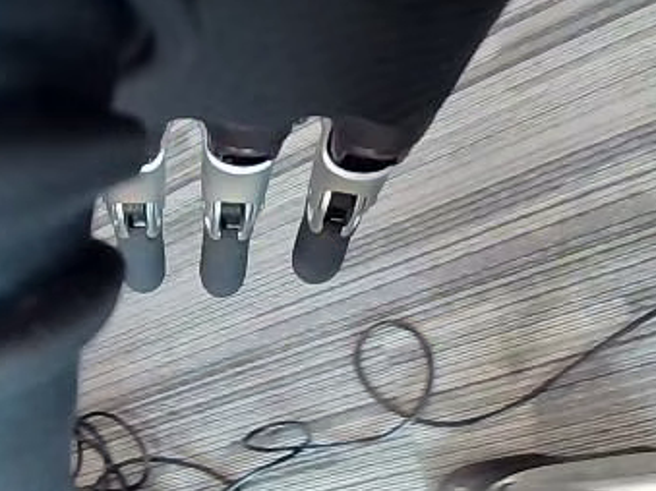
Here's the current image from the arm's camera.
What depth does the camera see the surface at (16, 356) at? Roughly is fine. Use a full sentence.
The depth of the surface at (16, 356) is 5 centimetres.
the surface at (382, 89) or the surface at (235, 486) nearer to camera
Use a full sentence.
For the surface at (382, 89) versus the surface at (235, 486), closer to the camera is the surface at (382, 89).
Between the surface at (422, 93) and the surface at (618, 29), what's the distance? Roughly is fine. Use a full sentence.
A string stretched from the surface at (422, 93) to the surface at (618, 29) would measure 61 centimetres.
